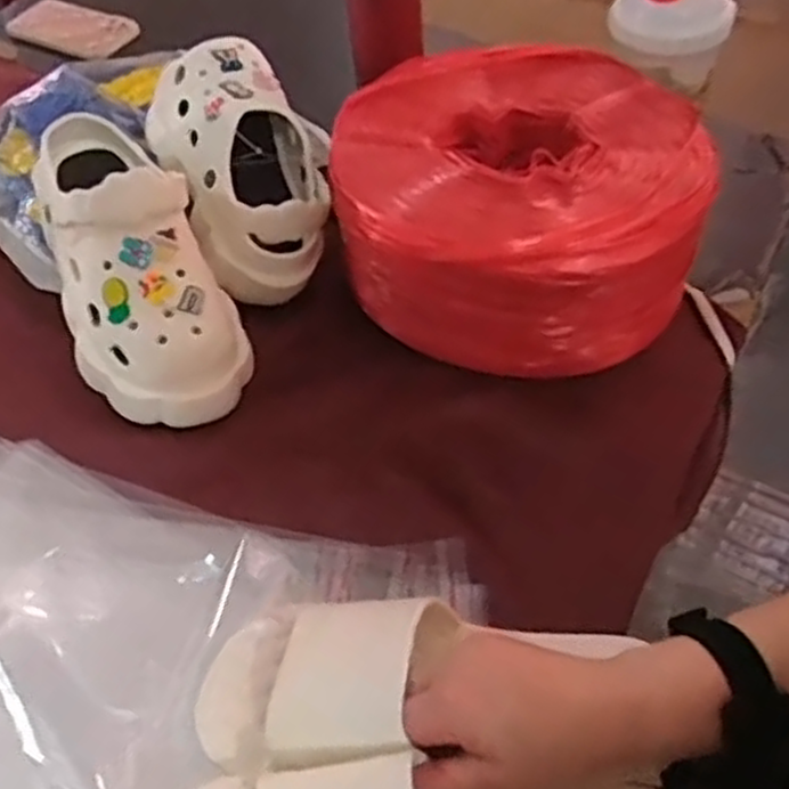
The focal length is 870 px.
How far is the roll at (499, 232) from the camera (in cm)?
70.1
